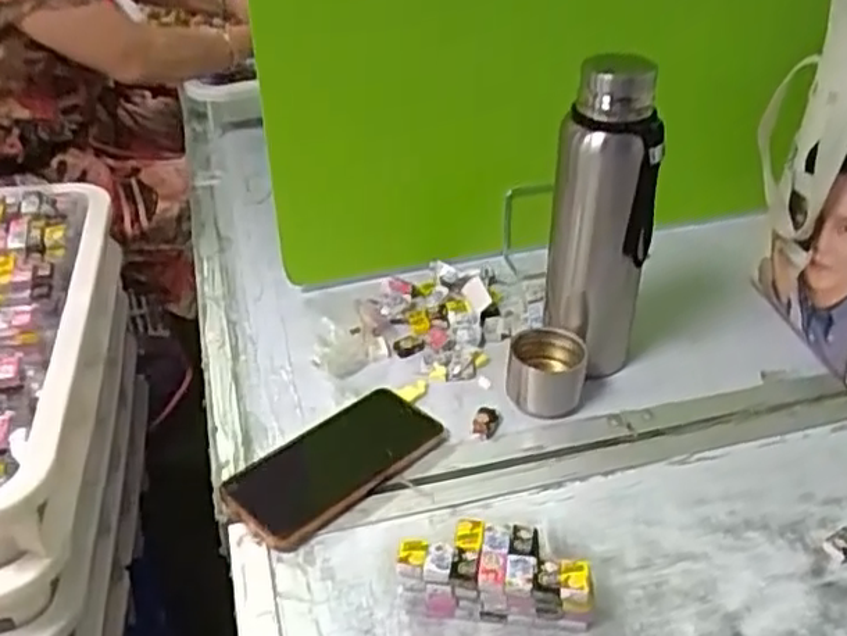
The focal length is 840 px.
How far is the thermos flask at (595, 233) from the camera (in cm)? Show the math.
Edge pixels: (624, 53), (588, 377)
True span parallel to the image plane ~ 26.0 cm
Span in pixels = sqrt((624 - 588)**2 + (377 - 53)**2) = 326 px
Depth = focal length * true span / span in pixels = 840 * 26.0 / 326 = 67.0 cm
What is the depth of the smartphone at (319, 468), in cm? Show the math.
Edge pixels: (244, 524), (419, 408)
True span parallel to the image plane ~ 15.8 cm
Span in pixels = sqrt((419 - 244)**2 + (524 - 408)**2) = 210 px
Depth = focal length * true span / span in pixels = 840 * 15.8 / 210 = 63.2 cm
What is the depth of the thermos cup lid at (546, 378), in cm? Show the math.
Edge pixels: (546, 327), (546, 418)
True span parallel to the image plane ~ 7.6 cm
Span in pixels = 418 - 327 = 91 px
Depth = focal length * true span / span in pixels = 840 * 7.6 / 91 = 70.2 cm
